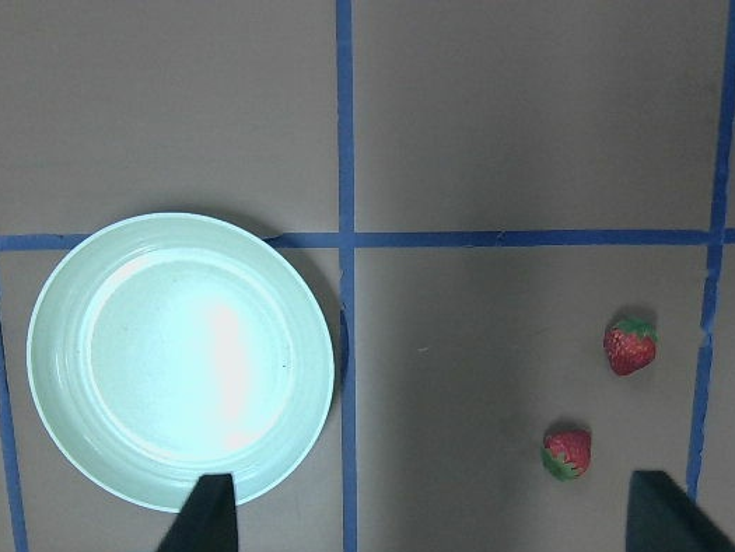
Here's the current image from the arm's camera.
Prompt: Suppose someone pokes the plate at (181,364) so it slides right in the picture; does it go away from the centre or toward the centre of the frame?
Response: toward the centre

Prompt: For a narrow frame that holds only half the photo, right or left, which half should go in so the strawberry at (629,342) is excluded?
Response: left

